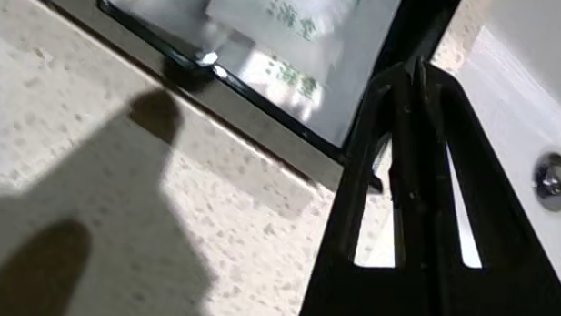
Input: Estimate the camera's range to pixel [158, 97]. (Unit: inches) Tell me briefly.
Output: Roughly 10.2 inches.
Input: How far does the camera sit from pixel [535, 113] (inches)? Tell me briefly.
Output: About 21.6 inches from the camera.
Input: Please tell me whether pixel [490, 105] or pixel [120, 244] is farther from the camera. Tell me briefly.
Output: Pixel [490, 105].
Input: If I'm looking through this camera, how far away is pixel [175, 165] (inches)? Tell me briefly.
Output: Looks like 10.2 inches.
Input: I want to know how far pixel [259, 84] is from pixel [175, 165]. (Unit: inches) Tell me briefly.
Output: approx 1.9 inches
Input: Please determine how far apart pixel [120, 244] and pixel [158, 97] are. (Unit: inches) Tell me briefly.
Output: ~2.4 inches
Input: Estimate the true distance between pixel [122, 290] and pixel [535, 113]. (Unit: inches) Tell me briefly.
Output: Somewhere around 17.3 inches.
Input: Depth to pixel [122, 290], please. (Unit: inches) Tell me briefly.
Output: Estimated at 9.8 inches.
